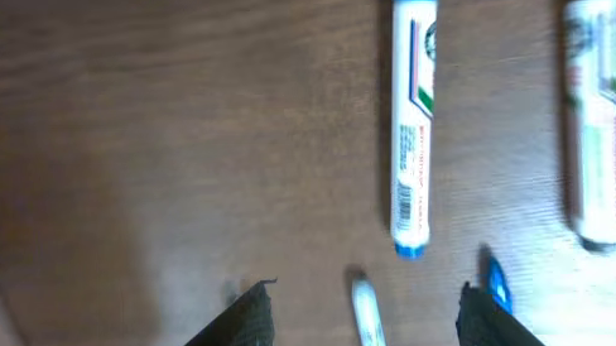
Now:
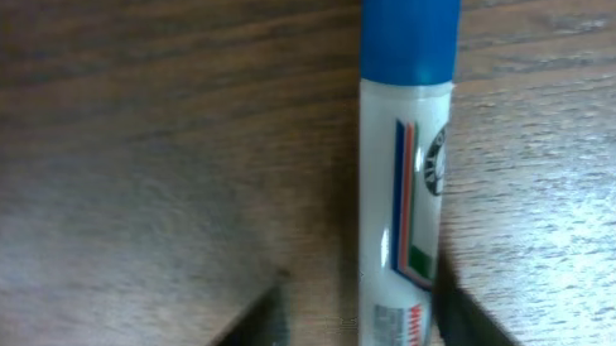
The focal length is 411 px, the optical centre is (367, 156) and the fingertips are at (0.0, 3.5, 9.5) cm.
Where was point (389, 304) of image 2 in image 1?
[408, 124]
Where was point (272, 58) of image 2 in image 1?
out of view
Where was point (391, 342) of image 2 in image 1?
[409, 148]
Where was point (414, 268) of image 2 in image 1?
[421, 100]
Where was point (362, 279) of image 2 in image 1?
[393, 109]
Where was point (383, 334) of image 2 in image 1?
[405, 143]
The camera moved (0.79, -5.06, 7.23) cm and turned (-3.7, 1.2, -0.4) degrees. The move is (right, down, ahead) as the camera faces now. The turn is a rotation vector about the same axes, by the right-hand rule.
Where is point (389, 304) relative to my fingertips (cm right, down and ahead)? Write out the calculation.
In image 1: (408, 124)
Lens distortion: small
With the camera's turn undone = (408, 124) rotated by (3.7, -1.2, 0.4) degrees = (400, 97)
Parallax in y = 97 - 304 = -207 px
Pixels from centre = 97 - 156 = -59 px
Depth = (focal length * move down - pixels from centre * move ahead) / parallax = (411 * (-5.06) - (-59) * 7.23) / (-207) = (-2079.66 - (-426.57)) / (-207) = -1653.09 / (-207) = 8.0 cm
Right of the camera = (x - centre x) * depth / focal length = (389 - 367) * 8.0 / 411 = 0.4 cm
Down from the camera = (y - centre y) * depth / focal length = (304 - 156) * 8.0 / 411 = 2.9 cm
From the fingertips = (right, down, depth) - fingertips = (0.4, 2.9, 8.0) - (0.0, 3.5, 9.5) = (0.4, -0.6, -1.5) cm
Is that point where the fingertips would close? maybe
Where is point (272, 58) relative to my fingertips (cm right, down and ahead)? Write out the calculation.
In image 1: out of view, so can't triangulate
Depth by eye ~ 7.5 cm
Right of the camera = (x - centre x) * depth / focal length = (272 - 367) * 7.5 / 411 = -1.7 cm
Down from the camera = (y - centre y) * depth / focal length = (58 - 156) * 7.5 / 411 = -1.8 cm
From the fingertips = (right, down, depth) - fingertips = (-1.7, -1.8, 7.5) - (0.0, 3.5, 9.5) = (-1.7, -5.3, -2.0) cm
Is that point where the fingertips would close? no
